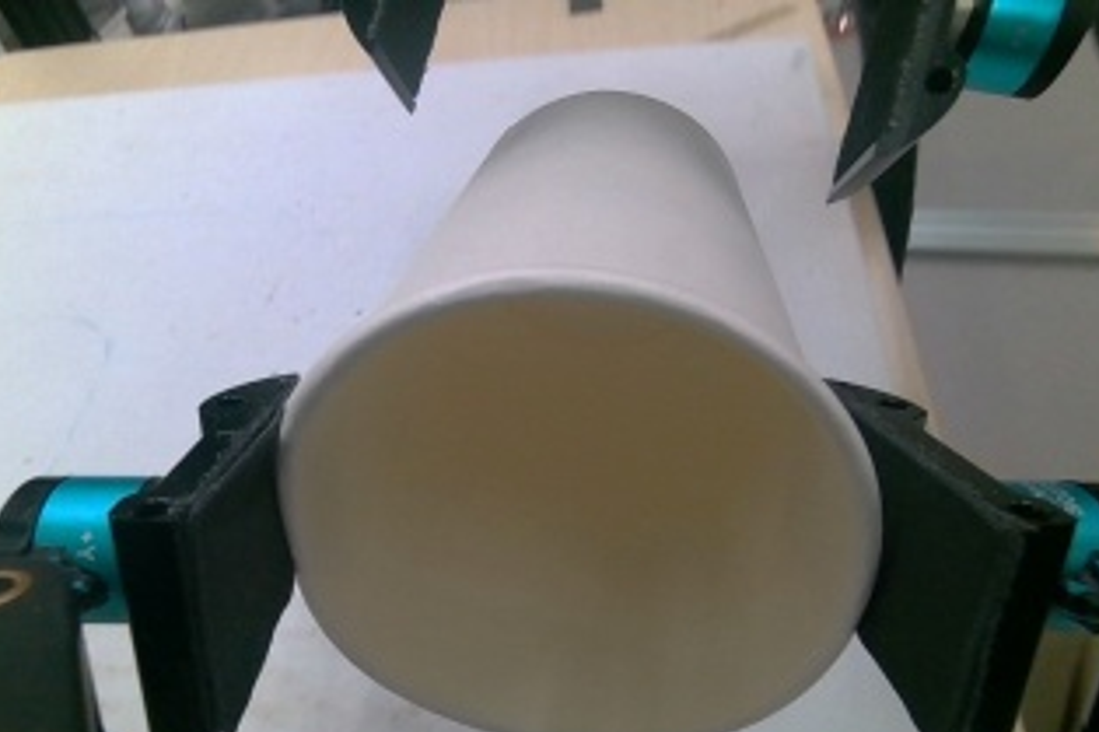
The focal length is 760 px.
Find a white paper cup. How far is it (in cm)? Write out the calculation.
Pixel: (582, 499)
Edges: (298, 581), (797, 343)
Size in pixels = √((797 − 298)² + (581 − 343)²) = 553 px
Real size ≈ 6.4 cm
Depth = focal length × real size ÷ size in pixels = 760 × 6.4 ÷ 553 = 8.8 cm
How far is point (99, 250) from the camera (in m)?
0.37
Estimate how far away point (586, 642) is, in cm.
9.5
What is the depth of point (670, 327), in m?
0.08
